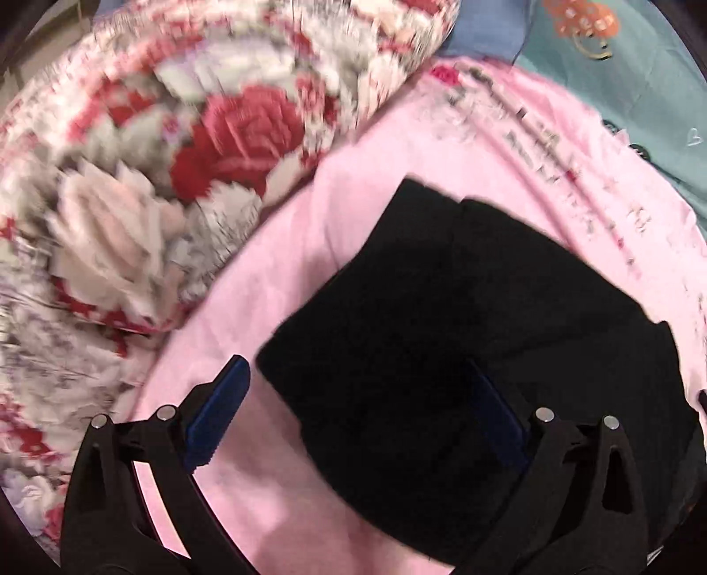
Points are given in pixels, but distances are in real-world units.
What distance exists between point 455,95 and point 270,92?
0.777 feet

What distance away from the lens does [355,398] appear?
11.0cm

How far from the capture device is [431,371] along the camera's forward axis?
111 millimetres

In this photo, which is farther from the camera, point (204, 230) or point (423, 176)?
point (423, 176)

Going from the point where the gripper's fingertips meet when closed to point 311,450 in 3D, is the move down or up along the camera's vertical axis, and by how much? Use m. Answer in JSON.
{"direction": "down", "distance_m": 0.041}

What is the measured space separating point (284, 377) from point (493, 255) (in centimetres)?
11.8

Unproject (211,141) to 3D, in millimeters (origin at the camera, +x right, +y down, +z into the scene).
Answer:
(-64, -63, 99)

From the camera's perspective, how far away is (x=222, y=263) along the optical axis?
0.468 feet

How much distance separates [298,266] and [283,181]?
2.09 inches

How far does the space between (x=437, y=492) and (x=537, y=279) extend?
119mm

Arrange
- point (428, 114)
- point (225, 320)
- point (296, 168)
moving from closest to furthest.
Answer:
point (225, 320) < point (296, 168) < point (428, 114)

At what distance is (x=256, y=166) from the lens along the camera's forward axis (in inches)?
4.96

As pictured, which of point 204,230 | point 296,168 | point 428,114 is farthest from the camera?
point 428,114

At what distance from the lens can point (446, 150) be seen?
0.207 m

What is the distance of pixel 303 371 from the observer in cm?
11.4

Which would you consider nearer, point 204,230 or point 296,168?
point 204,230

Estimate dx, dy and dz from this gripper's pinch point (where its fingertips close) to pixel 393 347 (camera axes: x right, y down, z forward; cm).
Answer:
(1.8, -0.6, -1.6)

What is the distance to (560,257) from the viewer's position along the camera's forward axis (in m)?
0.131

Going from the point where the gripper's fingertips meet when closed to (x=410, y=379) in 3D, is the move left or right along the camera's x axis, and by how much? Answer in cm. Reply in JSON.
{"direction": "right", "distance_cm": 2.5}

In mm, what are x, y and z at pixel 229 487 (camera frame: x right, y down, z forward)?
(-61, 102, 97)

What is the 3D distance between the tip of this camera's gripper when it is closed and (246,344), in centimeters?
5.6

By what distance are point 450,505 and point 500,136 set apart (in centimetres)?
30.6

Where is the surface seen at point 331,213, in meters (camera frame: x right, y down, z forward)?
(-0.014, -0.042, 0.167)

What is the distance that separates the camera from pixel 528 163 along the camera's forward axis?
0.211 meters

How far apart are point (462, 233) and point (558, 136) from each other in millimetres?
273

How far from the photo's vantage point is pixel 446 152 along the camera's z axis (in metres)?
0.206

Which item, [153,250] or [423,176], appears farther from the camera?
[423,176]
